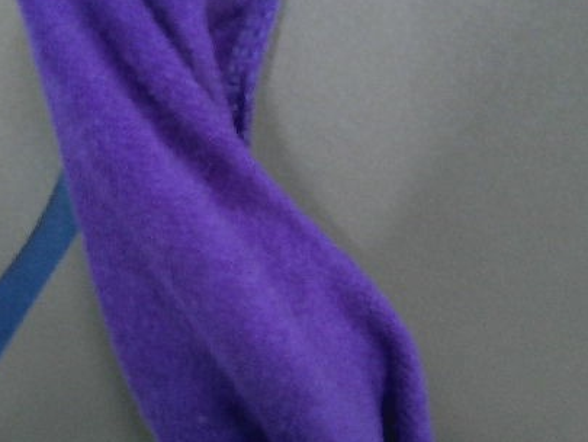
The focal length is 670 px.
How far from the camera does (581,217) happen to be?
0.143 m

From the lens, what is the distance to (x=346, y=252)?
146 mm

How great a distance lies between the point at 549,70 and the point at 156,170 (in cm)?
8.2

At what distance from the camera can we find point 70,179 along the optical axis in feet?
0.441

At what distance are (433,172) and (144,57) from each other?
64 mm

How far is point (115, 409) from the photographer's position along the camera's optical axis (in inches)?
6.03

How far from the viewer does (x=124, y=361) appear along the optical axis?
13.9 cm

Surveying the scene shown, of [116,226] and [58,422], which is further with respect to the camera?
[58,422]

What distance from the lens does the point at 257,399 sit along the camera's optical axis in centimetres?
12.8

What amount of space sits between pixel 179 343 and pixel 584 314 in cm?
8.6

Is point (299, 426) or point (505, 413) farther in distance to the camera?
point (505, 413)

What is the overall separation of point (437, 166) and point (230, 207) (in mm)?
46

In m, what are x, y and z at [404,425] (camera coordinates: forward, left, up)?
(0.137, -0.022, -0.041)

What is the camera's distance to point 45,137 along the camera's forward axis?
0.475 ft

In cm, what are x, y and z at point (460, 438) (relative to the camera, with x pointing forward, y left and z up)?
(15.1, -3.7, -4.8)

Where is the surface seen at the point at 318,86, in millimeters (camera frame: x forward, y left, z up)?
(141, -5, 28)

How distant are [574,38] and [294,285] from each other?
0.076 meters

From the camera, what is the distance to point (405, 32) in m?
0.139

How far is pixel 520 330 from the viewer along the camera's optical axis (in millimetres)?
147

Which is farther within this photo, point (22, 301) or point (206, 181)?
point (22, 301)
